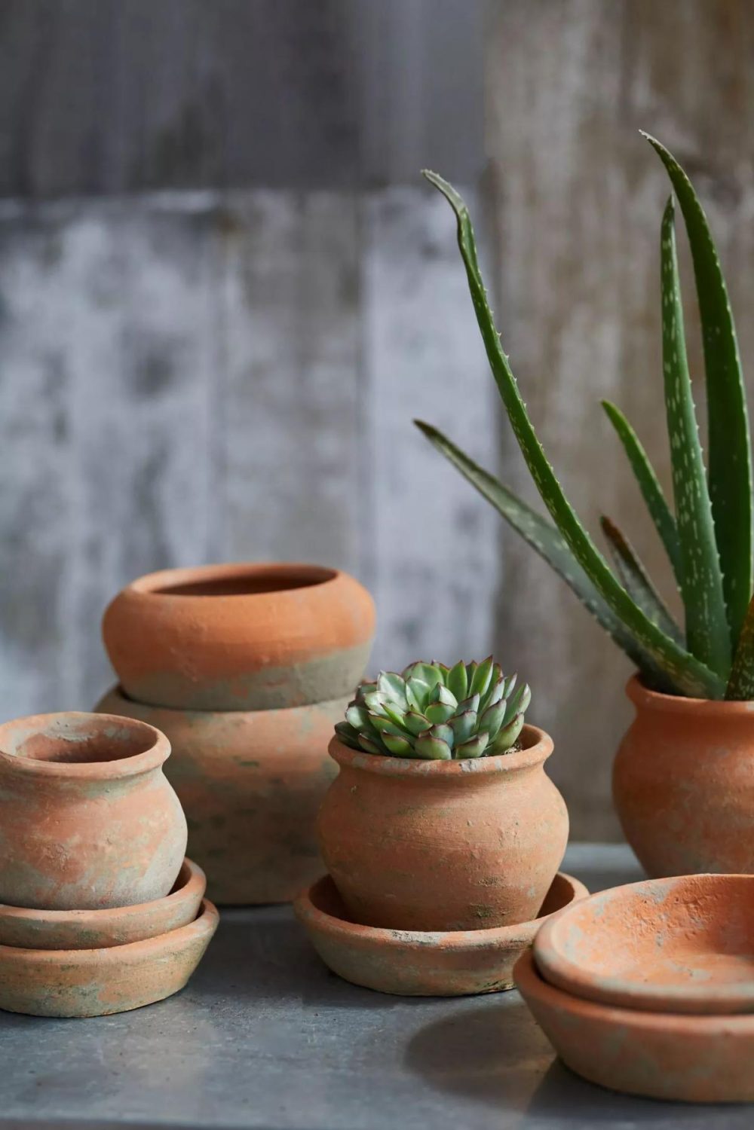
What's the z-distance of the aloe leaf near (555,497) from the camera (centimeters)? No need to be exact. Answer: It's 105 centimeters away.
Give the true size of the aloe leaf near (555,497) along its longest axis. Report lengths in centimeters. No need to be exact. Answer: 31 centimeters, roughly.
